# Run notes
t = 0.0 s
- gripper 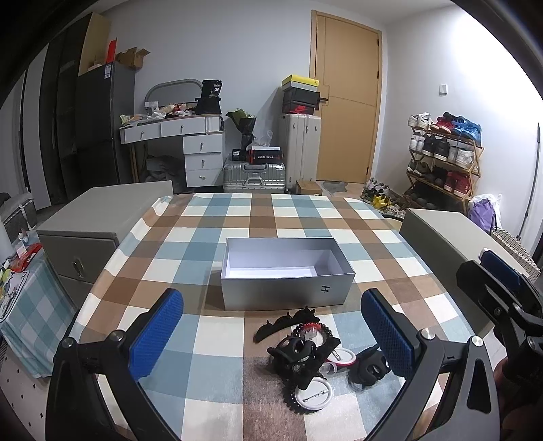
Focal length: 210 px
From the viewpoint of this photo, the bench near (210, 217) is 0.529 m away.
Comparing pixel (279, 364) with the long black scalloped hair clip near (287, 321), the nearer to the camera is pixel (279, 364).
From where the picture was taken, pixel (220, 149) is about 1.618 m away.
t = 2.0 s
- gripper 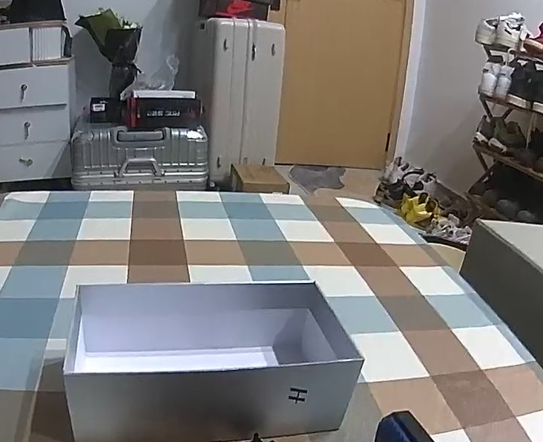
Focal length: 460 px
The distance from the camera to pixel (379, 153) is 2.650 m.
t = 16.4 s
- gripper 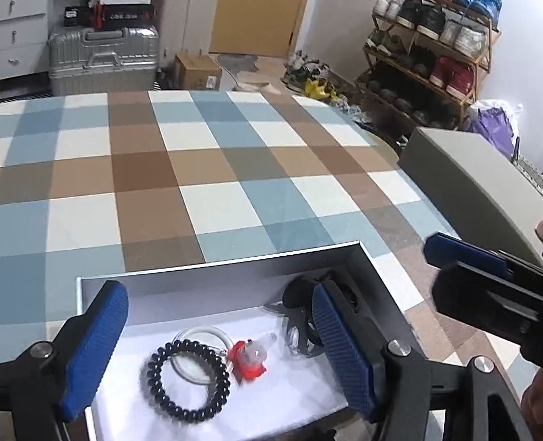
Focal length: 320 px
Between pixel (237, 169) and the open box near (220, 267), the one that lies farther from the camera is pixel (237, 169).
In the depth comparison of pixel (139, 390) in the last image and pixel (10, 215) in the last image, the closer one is pixel (139, 390) in the last image.
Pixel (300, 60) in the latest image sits 1.980 m from the camera.
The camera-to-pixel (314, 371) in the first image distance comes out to 0.182 m.
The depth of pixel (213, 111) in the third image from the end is 1.503 m.
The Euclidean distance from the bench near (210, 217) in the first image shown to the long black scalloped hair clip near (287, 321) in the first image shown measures 0.359 m.
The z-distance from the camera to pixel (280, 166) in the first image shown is 1.522 m.
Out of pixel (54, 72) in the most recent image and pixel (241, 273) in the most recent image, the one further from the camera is pixel (54, 72) in the most recent image.
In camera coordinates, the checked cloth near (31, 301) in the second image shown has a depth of 0.377 m.
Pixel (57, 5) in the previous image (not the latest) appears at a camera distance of 1.503 m.
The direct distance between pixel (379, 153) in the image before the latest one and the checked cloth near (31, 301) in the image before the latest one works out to 2.479 m.
